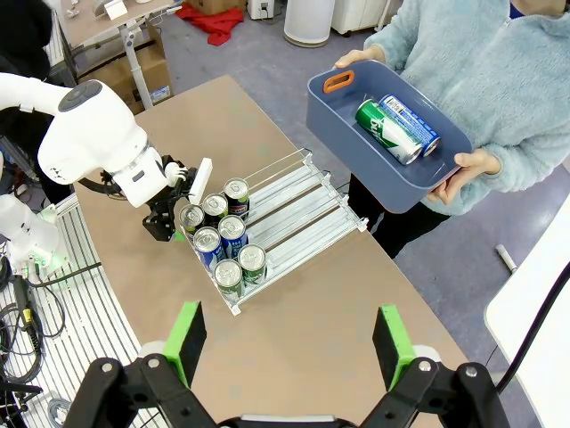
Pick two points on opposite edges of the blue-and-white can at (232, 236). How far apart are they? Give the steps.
Actual span ≈ 4.5 cm
Opposite edges: (221, 239), (245, 233)
Span in the image = √((245 - 221)² + (239 - 233)²) = 25 px
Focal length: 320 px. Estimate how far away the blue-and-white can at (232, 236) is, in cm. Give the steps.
Distance = focal length · actual span / span in the image = 320 · 4.5 / 25 = 57.6 cm
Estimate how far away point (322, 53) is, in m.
2.379
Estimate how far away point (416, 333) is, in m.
0.669
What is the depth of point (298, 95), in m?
2.161
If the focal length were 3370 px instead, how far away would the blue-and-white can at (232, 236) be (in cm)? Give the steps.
Distance = focal length · actual span / span in the image = 3370 · 4.5 / 25 = 606.6 cm
